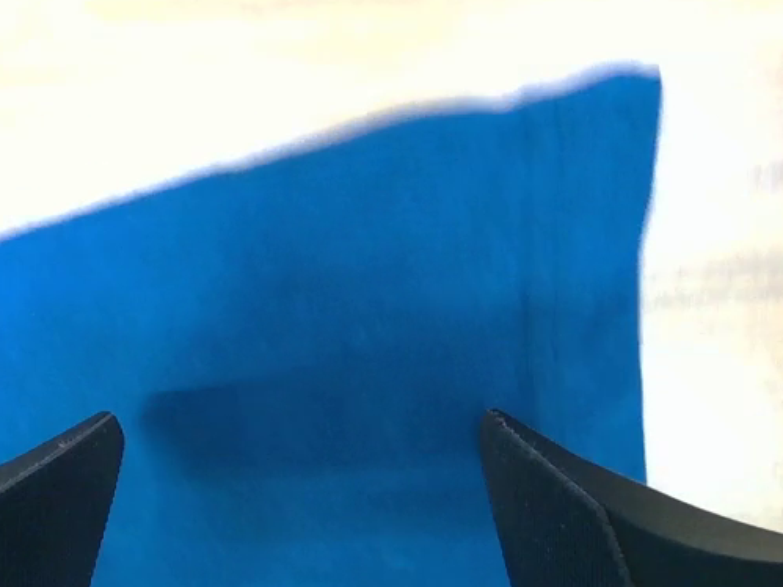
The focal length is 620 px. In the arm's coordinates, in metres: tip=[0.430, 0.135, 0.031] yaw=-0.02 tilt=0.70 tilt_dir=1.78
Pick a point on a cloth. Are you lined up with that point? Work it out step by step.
Cloth: pixel (333, 435)
Where the gripper would land if it went straight down: (309, 407)
Offset right in the image ≈ 0.007 m
Offset up in the image ≈ -0.008 m
Image right, in the arm's axes = (cos(yaw), sin(yaw)) = (cos(-0.02), sin(-0.02)) = (1.000, -0.020)
Image up, in the arm's axes = (-sin(yaw), cos(yaw)) = (0.020, 1.000)
Move = offset right × image right + offset up × image up = 0.007 × (1.000, -0.020) + (-0.008) × (0.020, 1.000) = (0.007, -0.008) m
Goal = tip + move = (0.430, 0.135) + (0.007, -0.008) = (0.437, 0.127) m
Length of the move = √(0.007² + (-0.008)²) = 0.011 m
Lined up (within 0.02 m)? 0.011 < 0.02, so yes
